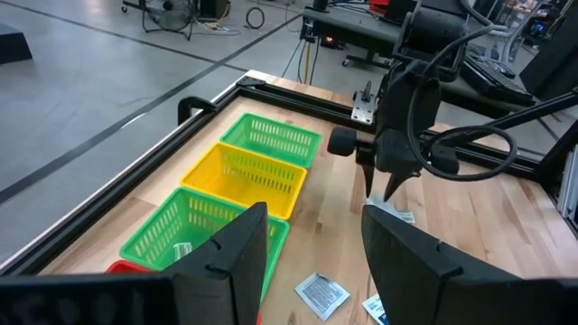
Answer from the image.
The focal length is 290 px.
| the yellow bin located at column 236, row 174 horizontal side vs hand | left |
| estimated depth of the yellow bin | 19.4 inches |
